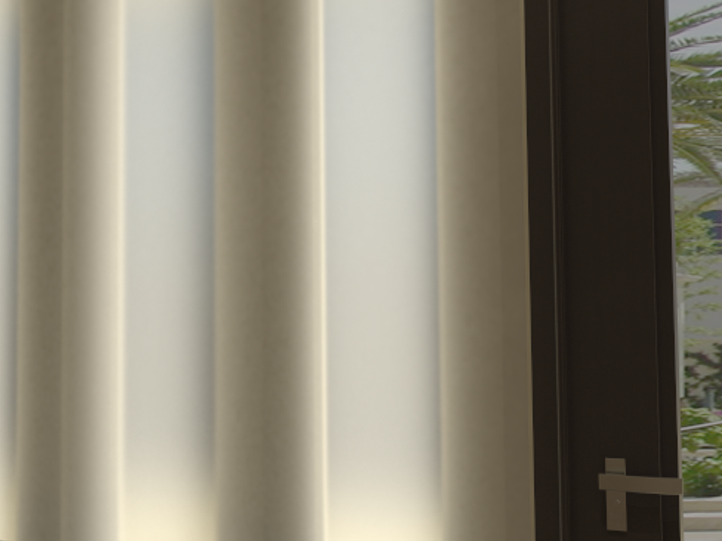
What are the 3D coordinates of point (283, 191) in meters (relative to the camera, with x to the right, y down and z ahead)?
(-0.16, -0.17, 2.74)

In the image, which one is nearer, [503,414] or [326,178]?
[503,414]

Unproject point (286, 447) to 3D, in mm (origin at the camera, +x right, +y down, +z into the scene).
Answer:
(-155, 363, 2732)

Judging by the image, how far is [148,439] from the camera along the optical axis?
9.51 feet

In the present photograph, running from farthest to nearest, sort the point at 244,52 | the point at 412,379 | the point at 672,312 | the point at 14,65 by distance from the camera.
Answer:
the point at 14,65, the point at 244,52, the point at 412,379, the point at 672,312

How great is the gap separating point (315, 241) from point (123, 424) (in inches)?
25.0

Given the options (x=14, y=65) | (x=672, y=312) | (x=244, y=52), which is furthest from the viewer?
(x=14, y=65)

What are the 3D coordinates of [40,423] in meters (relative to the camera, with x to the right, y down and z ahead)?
(-0.74, 0.35, 3.05)

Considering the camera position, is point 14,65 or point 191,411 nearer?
point 191,411

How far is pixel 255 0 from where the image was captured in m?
2.78

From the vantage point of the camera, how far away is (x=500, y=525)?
2.51 m

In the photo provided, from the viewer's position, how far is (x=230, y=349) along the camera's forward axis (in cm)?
280

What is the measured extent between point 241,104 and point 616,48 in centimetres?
81

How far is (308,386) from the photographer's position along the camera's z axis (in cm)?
271

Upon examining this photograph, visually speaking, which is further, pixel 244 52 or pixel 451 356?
pixel 244 52

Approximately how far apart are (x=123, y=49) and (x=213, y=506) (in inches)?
40.8

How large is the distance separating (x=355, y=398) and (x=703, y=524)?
70cm

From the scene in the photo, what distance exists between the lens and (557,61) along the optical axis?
8.12ft

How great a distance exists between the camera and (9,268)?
3101 mm

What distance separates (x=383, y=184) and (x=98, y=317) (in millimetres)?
778

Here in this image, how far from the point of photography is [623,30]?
244 cm

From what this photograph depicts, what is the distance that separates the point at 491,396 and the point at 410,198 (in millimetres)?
418

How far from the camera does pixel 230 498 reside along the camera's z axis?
2796mm
